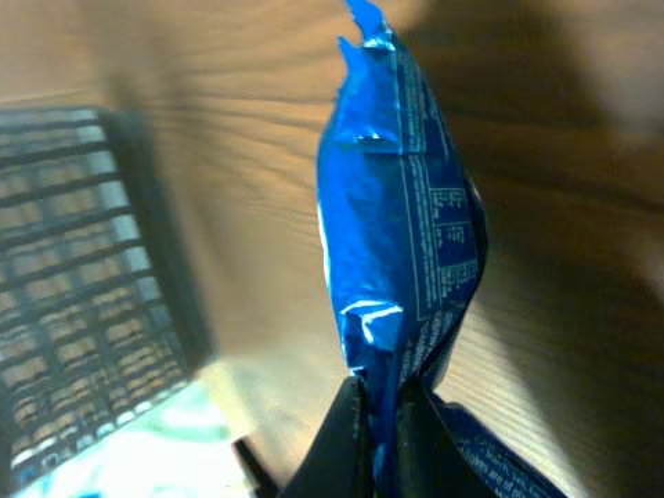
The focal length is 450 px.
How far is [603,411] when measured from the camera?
102 mm

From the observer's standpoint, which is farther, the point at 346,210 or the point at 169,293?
the point at 169,293

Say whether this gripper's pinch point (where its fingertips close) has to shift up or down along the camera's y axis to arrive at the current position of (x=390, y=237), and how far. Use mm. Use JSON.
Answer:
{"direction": "up", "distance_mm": 36}

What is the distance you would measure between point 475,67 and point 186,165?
30.5cm

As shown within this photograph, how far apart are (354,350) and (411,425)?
1.6cm

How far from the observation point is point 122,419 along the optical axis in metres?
0.529

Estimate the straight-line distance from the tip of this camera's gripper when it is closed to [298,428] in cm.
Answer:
29.5

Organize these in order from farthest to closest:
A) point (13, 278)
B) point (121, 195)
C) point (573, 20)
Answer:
point (121, 195) > point (13, 278) > point (573, 20)

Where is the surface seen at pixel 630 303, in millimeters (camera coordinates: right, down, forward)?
(62, 11, 87)

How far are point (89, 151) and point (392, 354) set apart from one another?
460 mm

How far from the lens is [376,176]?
78 millimetres

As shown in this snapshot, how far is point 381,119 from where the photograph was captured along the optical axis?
79 millimetres

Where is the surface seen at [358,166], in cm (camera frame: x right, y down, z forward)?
(0.5, -1.5, 7.9)

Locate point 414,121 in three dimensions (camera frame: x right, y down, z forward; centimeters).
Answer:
(1.5, -2.3, 7.9)

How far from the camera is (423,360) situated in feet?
0.260

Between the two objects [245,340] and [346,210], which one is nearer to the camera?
[346,210]

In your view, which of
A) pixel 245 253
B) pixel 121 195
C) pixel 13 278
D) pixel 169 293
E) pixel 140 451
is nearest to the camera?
pixel 245 253

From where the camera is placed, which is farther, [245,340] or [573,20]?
[245,340]

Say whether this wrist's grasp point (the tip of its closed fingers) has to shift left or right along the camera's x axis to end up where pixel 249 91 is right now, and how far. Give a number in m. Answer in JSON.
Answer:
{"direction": "left", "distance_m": 0.046}

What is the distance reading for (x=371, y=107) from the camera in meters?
0.080

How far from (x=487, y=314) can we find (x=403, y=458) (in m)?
0.072

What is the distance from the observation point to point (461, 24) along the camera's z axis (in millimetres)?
100

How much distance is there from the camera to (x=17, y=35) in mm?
738

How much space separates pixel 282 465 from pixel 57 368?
0.248m

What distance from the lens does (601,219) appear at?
0.087 m

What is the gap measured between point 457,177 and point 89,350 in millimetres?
506

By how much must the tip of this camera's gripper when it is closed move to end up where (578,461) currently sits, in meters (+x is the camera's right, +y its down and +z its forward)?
(0.058, 0.023, 0.020)
